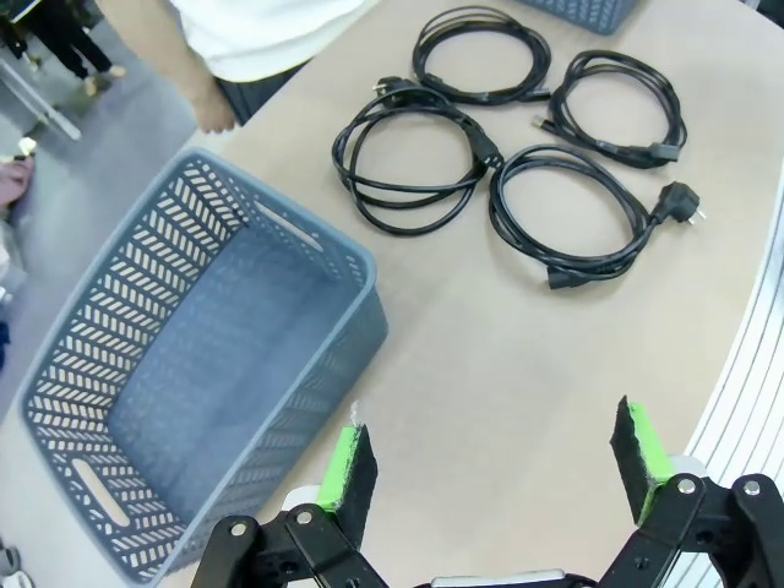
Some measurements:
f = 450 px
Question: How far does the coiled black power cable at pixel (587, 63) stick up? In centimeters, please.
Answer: 3.5 cm

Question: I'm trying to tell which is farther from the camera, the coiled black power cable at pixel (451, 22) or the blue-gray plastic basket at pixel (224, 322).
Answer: The coiled black power cable

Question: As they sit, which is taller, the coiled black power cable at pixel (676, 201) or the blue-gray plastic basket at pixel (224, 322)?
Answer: The blue-gray plastic basket

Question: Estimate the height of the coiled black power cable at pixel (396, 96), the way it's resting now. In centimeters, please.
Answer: 3.7 cm

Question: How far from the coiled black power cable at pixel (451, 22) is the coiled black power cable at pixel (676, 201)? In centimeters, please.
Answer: 36.9 cm

